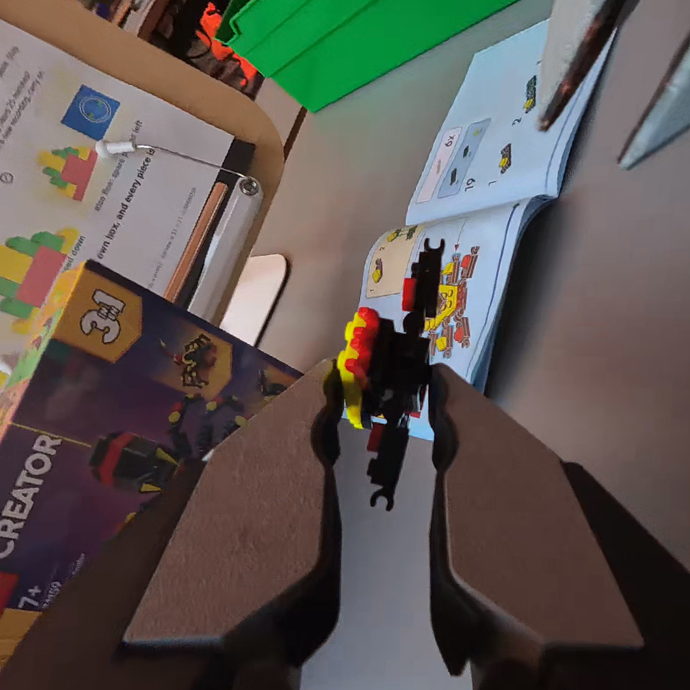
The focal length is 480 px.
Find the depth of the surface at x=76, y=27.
It's roughly 0.356 metres from the lens.
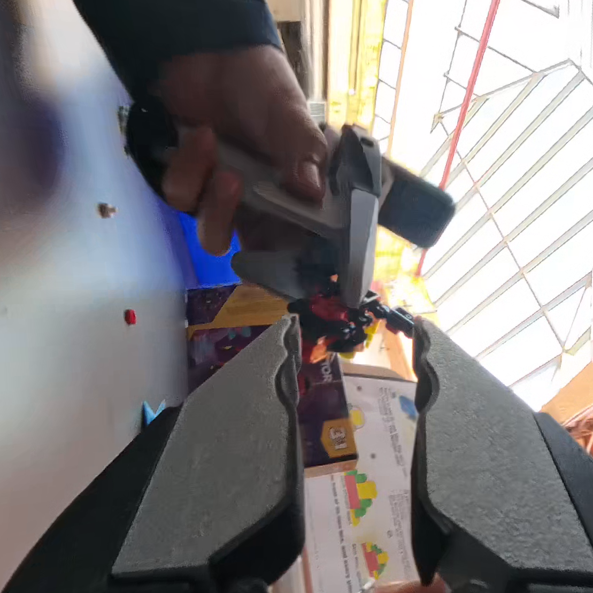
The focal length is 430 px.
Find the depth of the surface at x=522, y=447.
It's roughly 0.074 metres from the lens.
